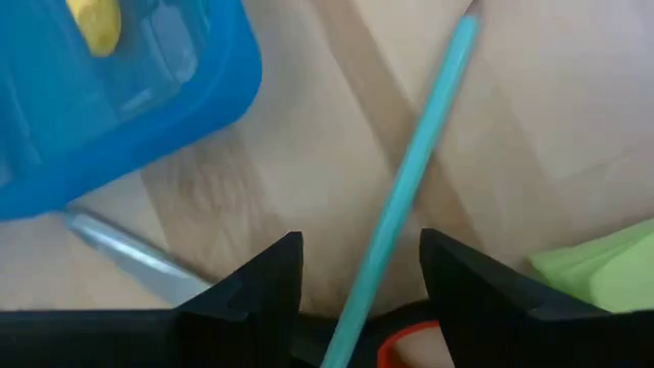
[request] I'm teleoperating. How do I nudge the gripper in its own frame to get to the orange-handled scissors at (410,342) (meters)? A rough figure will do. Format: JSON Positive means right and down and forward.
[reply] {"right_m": 0.02, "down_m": 0.03, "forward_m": -0.01}
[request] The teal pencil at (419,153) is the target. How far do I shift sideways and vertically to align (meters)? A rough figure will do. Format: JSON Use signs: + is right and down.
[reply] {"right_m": 0.02, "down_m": -0.03}
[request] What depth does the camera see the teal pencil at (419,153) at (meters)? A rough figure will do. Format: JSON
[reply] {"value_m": 0.11}
